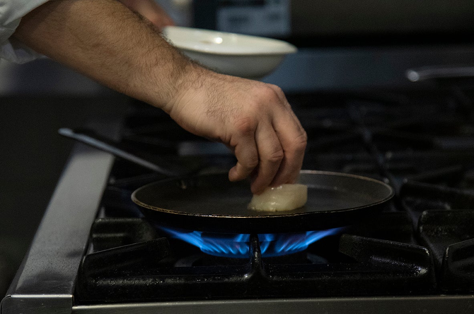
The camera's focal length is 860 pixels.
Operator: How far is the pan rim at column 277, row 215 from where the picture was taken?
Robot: The depth is 744 mm.
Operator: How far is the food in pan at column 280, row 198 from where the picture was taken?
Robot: The depth is 837 mm.
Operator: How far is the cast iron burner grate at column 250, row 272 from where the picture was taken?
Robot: The depth is 705 mm.
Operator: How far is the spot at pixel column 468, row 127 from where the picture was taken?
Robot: The depth is 1181 mm.
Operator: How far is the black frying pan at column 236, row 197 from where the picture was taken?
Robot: The depth is 908 mm.
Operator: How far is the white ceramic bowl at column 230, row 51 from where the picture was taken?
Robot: The depth is 1017 mm.
